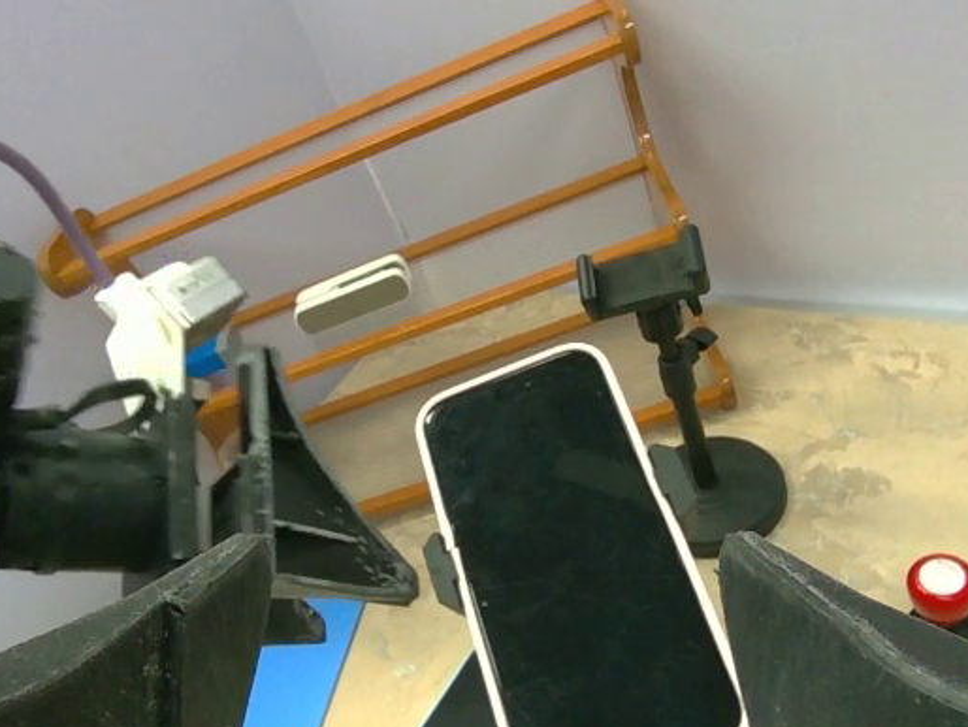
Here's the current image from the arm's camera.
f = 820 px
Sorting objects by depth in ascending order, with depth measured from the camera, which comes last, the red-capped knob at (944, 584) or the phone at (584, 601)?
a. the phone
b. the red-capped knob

b.

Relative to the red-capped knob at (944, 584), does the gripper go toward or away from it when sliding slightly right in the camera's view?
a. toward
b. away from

a.

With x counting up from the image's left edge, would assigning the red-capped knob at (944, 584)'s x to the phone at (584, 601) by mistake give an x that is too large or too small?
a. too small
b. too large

b.

